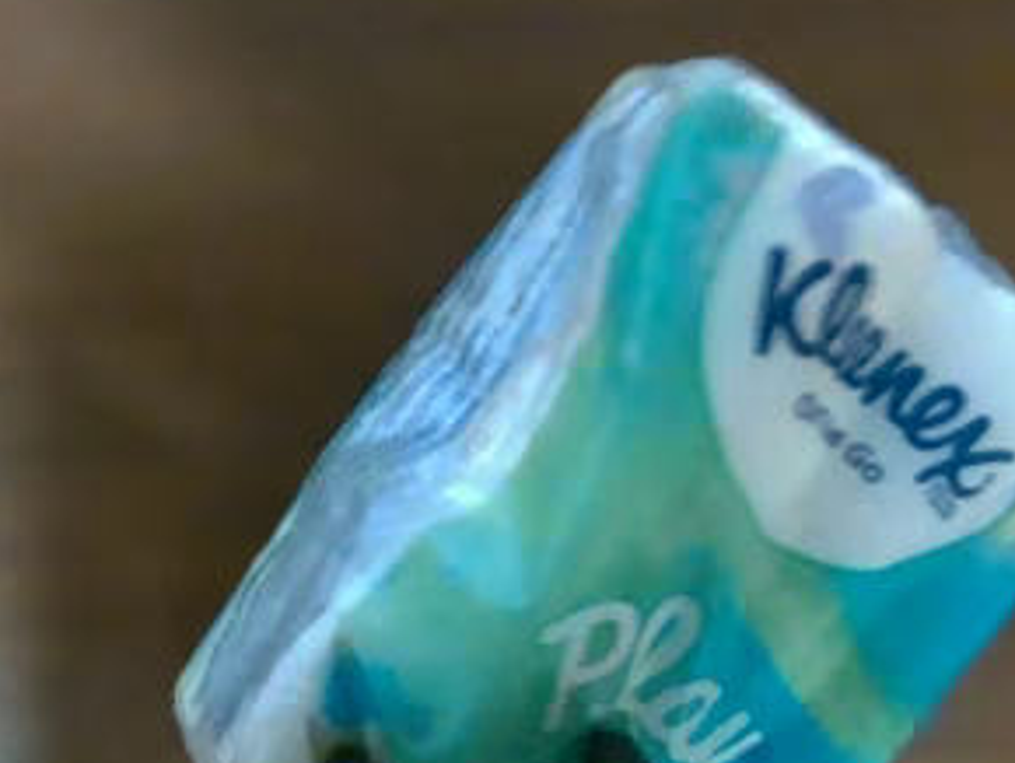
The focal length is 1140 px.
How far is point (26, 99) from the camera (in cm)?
10.7
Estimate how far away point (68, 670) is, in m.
0.109
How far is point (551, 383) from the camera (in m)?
0.083
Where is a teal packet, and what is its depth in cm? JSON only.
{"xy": [719, 467], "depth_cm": 8.5}
